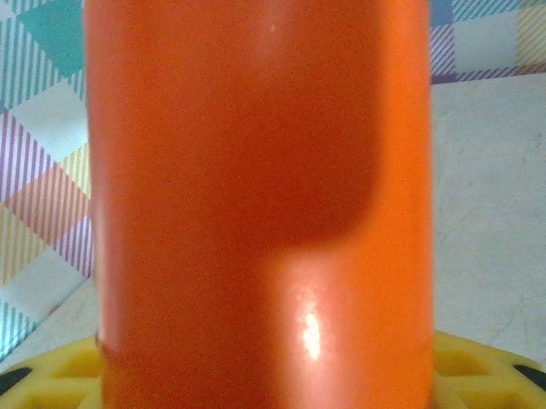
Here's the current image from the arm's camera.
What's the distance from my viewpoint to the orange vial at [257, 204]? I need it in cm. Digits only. 4.6
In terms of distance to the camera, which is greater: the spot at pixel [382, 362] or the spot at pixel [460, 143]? spot at pixel [460, 143]
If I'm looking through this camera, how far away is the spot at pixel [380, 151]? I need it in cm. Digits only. 4.9
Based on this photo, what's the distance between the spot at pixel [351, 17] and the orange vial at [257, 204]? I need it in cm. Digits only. 3.0
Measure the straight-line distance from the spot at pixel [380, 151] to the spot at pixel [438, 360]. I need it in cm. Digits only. 4.7
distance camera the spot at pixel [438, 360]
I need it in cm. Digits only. 6.8
